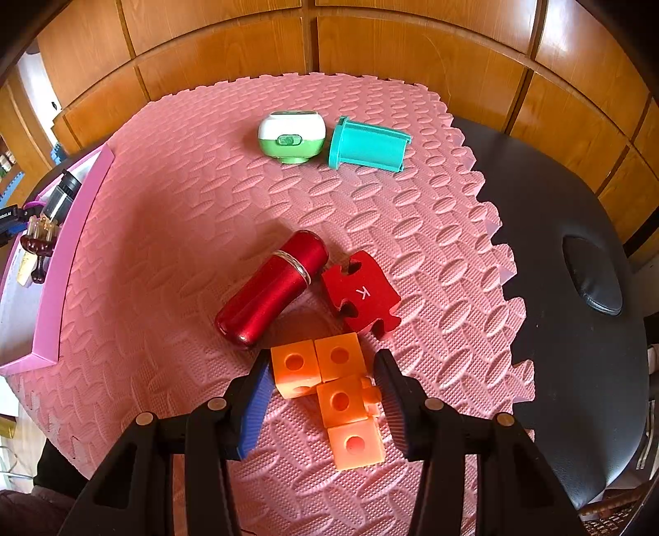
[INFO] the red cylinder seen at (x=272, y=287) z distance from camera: 0.119 meters
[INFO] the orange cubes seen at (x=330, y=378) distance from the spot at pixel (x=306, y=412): 0.030 meters
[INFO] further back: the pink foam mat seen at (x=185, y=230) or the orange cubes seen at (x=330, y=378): The pink foam mat
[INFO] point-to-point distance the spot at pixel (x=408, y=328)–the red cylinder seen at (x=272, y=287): 0.076 meters
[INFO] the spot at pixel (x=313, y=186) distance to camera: 0.184 meters
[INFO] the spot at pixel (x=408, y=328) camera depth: 0.133 meters
